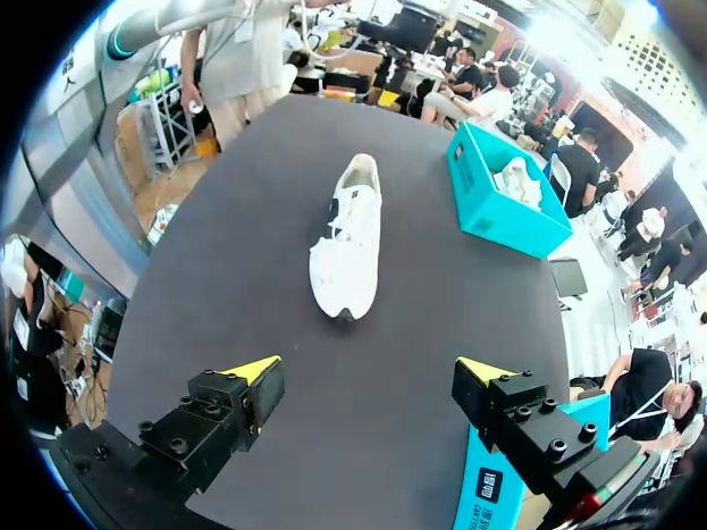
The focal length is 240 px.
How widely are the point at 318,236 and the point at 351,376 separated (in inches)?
9.87

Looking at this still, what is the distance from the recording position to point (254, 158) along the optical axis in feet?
1.748

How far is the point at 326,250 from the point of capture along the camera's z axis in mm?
348

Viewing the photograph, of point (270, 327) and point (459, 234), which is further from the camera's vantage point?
point (459, 234)

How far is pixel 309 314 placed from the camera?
361 millimetres

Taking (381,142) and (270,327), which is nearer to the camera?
(270,327)

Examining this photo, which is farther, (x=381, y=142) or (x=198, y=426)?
(x=381, y=142)

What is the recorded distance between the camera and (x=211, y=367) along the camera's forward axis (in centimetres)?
29.0

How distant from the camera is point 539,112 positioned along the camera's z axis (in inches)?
113.43

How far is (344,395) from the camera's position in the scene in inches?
12.06

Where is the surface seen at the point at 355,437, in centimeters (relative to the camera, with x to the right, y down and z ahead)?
(-0.1, 24.3, 27.5)

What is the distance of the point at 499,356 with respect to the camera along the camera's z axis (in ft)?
1.209

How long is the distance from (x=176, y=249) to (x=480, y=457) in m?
0.644

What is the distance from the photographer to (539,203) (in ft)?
1.820

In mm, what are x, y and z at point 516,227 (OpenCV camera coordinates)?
(378, -92, 459)

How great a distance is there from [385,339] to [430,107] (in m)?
2.403

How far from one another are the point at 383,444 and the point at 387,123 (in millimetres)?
906

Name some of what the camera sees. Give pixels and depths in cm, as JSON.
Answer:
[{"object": "shoe", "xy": [347, 238], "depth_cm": 35.2}]
